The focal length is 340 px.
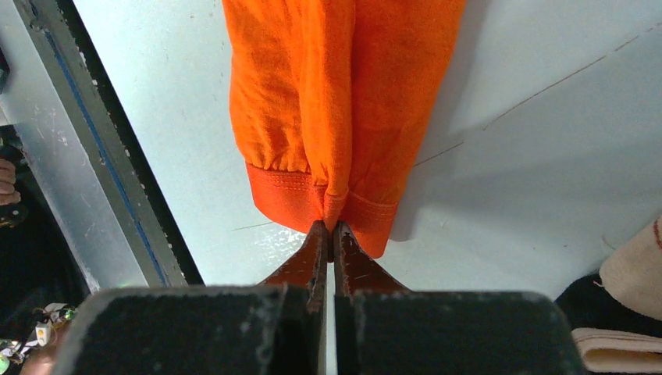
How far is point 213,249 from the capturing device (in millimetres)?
289

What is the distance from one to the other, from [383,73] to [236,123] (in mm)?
77

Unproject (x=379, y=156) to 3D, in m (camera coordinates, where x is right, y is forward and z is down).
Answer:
(0.018, 0.134, -0.013)

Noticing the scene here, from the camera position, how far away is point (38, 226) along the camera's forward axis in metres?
0.744

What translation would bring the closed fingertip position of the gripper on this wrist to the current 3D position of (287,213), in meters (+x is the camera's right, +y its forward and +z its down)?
(-0.023, 0.020, -0.005)

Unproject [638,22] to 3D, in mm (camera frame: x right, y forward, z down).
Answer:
(80, 87, -44)

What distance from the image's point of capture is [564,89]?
10.1 centimetres

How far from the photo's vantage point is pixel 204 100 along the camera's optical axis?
0.735ft

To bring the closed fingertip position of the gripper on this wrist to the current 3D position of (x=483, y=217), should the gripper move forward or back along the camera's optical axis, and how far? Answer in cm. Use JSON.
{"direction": "back", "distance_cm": 1.9}

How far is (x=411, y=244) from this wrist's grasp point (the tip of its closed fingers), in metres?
0.038

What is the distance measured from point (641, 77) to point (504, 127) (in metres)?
0.036

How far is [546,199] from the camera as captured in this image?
0.114 meters

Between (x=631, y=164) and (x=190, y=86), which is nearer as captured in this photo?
(x=631, y=164)

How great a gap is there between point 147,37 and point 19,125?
1.943 ft

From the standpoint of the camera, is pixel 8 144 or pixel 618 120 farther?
pixel 8 144

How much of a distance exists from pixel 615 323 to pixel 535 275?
1.07 inches

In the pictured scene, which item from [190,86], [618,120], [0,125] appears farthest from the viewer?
[0,125]

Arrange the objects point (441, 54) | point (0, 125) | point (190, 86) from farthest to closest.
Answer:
point (0, 125)
point (190, 86)
point (441, 54)

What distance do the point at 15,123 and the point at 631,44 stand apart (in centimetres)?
89.2

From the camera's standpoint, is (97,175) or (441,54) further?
(97,175)

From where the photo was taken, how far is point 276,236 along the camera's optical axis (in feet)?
0.730

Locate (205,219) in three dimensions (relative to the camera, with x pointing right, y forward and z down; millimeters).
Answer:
(-107, 279, 26)

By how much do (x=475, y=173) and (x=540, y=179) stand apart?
0.022m

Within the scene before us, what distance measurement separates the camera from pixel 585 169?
0.342 ft

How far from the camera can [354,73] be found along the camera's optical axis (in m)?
0.124

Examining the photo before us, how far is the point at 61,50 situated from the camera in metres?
0.358

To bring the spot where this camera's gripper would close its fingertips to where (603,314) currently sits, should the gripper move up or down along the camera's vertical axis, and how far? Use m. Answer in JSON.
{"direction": "down", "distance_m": 0.022}
